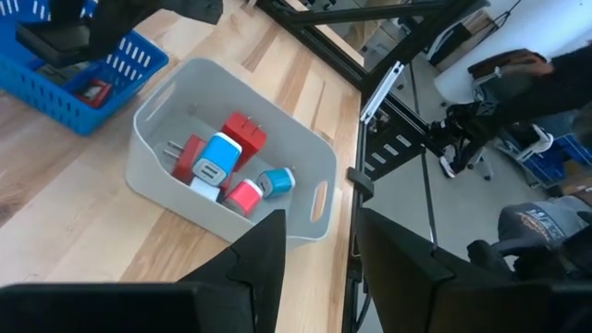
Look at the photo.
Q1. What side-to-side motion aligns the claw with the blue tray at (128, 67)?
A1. Left: 196 mm

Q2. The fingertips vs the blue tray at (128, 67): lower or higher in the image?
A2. Lower

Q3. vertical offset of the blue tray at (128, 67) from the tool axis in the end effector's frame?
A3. Up: 49 mm

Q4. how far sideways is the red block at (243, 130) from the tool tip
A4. Left: 70 mm

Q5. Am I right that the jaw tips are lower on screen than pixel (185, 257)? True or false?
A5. False

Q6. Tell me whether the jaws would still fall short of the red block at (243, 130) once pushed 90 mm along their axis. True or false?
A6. True

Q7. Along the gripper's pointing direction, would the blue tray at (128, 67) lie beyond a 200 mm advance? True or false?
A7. True

